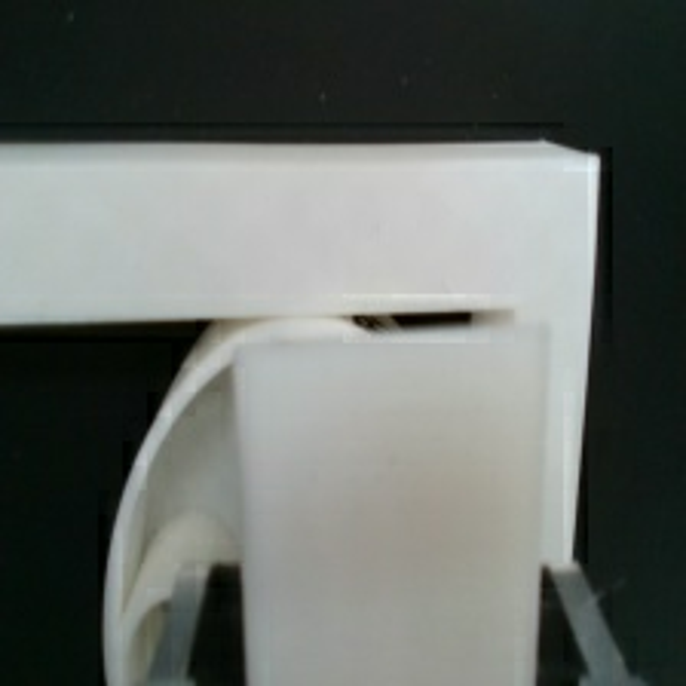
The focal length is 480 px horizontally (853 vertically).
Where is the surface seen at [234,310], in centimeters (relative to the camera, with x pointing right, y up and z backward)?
(-2.6, 0.3, -11.2)

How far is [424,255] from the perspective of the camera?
0.373 feet

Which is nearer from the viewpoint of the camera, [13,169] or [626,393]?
[13,169]

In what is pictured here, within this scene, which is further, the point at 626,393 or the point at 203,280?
the point at 626,393

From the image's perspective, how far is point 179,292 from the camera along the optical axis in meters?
0.110

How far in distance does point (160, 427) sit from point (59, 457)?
0.159 feet

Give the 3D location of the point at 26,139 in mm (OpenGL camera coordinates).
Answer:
(-85, 29, -128)

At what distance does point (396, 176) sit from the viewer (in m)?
0.110

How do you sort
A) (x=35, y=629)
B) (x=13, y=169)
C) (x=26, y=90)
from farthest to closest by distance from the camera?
(x=35, y=629), (x=26, y=90), (x=13, y=169)

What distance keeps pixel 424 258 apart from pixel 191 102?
67 mm

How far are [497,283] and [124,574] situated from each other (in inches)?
4.13

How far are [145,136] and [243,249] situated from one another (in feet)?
0.138

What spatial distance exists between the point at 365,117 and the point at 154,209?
5.9cm

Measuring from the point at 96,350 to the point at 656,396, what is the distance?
0.174 meters

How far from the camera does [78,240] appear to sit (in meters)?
0.106

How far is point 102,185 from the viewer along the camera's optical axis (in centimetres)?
10.4

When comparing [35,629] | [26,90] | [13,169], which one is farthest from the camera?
[35,629]

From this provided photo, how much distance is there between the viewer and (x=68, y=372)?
139 mm

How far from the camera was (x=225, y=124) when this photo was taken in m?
0.132

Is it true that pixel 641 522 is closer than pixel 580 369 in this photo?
No

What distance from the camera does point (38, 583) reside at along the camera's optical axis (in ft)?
0.486

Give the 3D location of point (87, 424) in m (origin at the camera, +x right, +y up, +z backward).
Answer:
(-0.076, -0.014, -0.142)

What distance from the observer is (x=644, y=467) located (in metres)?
0.163
